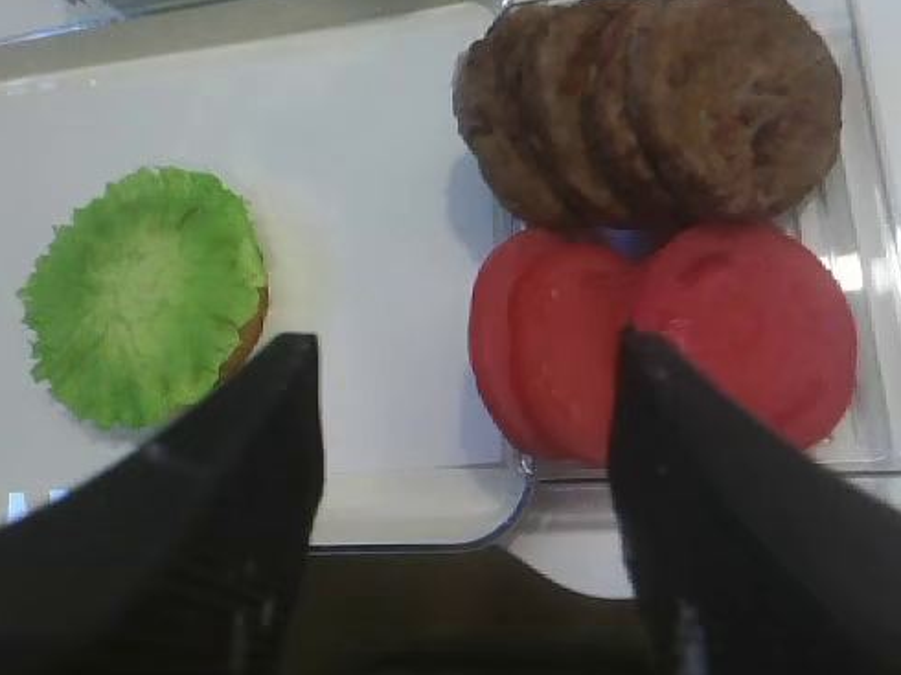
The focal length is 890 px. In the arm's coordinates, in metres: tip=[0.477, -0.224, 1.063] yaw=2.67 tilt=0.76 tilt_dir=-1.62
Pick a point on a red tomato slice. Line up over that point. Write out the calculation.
Red tomato slice: at (490, 335)
Spot straight below the gripper: (693, 458)
Error right in the image ≈ -0.054 m
Error up in the image ≈ 0.037 m
Image right, in the arm's axes = (cos(yaw), sin(yaw)) = (cos(2.67), sin(2.67)) = (-0.891, 0.454)
Image up, in the arm's axes = (-sin(yaw), cos(yaw)) = (-0.454, -0.891)
Move = error right · image right + error up · image up = -0.054 · (-0.891, 0.454) + 0.037 · (-0.454, -0.891) = (0.031, -0.057) m
Target = tip + move = (0.477, -0.224) + (0.031, -0.057) = (0.508, -0.281) m
Distance to move = √(0.031² + (-0.057)²) = 0.065 m
Lined up before the move (within 0.02 m)? 0.065 ≥ 0.02, so no
